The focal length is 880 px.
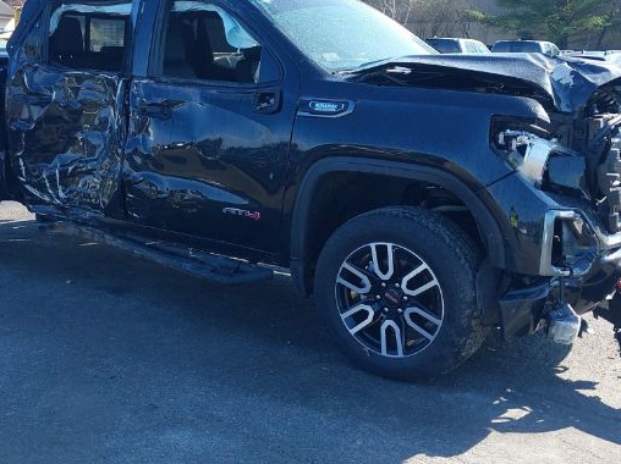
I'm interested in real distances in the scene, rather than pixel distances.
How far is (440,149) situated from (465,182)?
0.20 meters

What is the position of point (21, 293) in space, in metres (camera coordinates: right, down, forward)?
(-2.05, 0.44, 6.12)

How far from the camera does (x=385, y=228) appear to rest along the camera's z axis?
4.52m

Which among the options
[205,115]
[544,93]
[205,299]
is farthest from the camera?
[205,299]

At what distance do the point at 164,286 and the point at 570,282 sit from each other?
3.10 metres

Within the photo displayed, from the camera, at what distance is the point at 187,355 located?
503 centimetres

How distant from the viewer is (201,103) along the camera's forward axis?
5.15 meters

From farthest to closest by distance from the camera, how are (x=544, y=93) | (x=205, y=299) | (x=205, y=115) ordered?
(x=205, y=299)
(x=205, y=115)
(x=544, y=93)

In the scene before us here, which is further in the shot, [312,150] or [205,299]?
[205,299]

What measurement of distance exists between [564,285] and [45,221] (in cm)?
371

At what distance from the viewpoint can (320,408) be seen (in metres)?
4.36

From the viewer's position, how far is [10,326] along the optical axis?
5.44m

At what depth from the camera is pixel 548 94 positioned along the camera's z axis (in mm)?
4272

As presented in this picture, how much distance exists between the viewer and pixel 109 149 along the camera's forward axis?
565cm

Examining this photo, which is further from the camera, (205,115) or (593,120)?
(205,115)

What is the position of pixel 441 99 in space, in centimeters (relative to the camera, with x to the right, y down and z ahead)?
(64, -65, 438)

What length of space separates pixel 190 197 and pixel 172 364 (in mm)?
1033

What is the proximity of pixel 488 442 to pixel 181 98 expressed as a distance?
263 cm

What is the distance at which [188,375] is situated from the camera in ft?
15.6

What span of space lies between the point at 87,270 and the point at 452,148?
140 inches

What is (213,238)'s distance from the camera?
532 centimetres

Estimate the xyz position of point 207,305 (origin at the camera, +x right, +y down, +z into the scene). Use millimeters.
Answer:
(-703, 502, 5961)

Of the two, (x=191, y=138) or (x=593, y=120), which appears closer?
(x=593, y=120)
